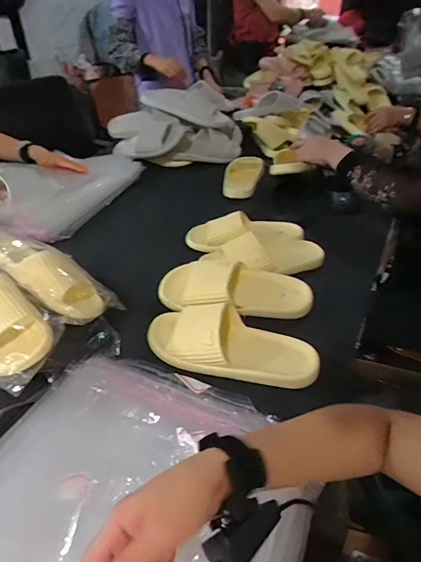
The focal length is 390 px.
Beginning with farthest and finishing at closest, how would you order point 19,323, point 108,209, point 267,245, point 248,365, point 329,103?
1. point 329,103
2. point 108,209
3. point 267,245
4. point 248,365
5. point 19,323

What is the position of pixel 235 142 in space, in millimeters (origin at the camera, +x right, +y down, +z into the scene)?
(84, -457, 1275)

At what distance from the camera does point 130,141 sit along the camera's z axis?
4.173ft

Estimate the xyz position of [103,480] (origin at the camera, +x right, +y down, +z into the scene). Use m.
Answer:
(-0.117, 0.218, 0.422)

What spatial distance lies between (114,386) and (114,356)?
89mm

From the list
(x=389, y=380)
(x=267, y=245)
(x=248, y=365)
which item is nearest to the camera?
(x=248, y=365)

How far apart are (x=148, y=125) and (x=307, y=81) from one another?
1.16m

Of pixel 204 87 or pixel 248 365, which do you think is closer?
pixel 248 365

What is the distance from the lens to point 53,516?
39.4 cm

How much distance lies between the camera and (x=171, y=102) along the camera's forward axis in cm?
123.4

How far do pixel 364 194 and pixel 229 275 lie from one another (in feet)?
1.45

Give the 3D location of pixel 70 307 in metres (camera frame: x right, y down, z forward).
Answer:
(-0.202, 0.038, 0.557)

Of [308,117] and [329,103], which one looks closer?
[308,117]

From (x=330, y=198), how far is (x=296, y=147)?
0.576ft

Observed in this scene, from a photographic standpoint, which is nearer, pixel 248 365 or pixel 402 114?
pixel 248 365

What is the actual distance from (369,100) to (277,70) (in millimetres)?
494

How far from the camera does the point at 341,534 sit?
80.9 centimetres

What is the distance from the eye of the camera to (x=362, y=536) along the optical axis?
2.627 feet

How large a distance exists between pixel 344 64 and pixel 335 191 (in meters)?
1.35

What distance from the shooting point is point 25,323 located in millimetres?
484

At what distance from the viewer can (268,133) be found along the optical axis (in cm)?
129.6

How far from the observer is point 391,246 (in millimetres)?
976

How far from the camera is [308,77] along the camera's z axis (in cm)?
201.0
